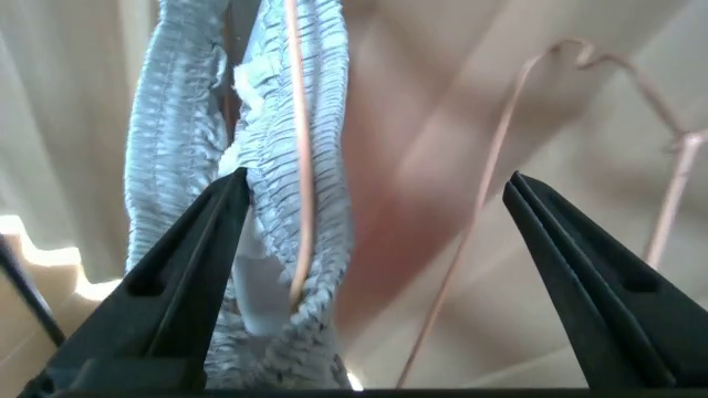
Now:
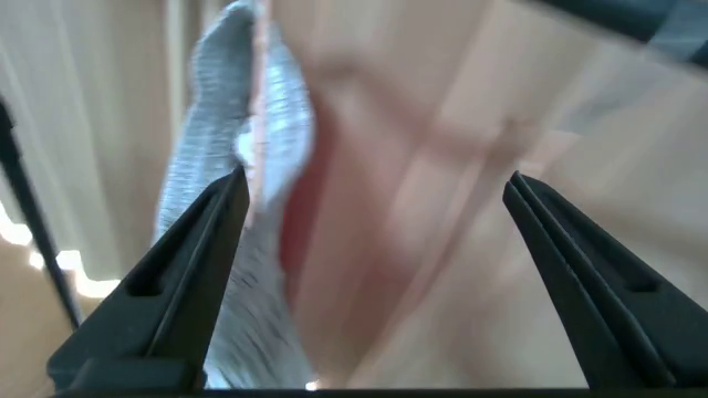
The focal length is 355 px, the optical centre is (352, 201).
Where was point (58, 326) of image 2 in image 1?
[9, 299]
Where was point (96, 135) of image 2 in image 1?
[29, 83]
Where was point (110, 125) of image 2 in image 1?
[46, 71]
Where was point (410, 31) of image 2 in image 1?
out of view
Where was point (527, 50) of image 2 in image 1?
out of view
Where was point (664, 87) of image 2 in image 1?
out of view
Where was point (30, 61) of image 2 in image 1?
out of view
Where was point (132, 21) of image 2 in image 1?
out of view
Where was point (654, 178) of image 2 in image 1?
out of view
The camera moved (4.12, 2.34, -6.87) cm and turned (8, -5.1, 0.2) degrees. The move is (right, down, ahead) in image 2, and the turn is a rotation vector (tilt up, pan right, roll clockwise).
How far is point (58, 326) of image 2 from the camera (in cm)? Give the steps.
In image 1: (9, 299)
Lens distortion: too large to triangulate
Estimated depth ≈ 100.5 cm
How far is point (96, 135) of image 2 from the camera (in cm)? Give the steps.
In image 1: (29, 83)
Lens distortion: too large to triangulate
Estimated depth ≈ 60.7 cm
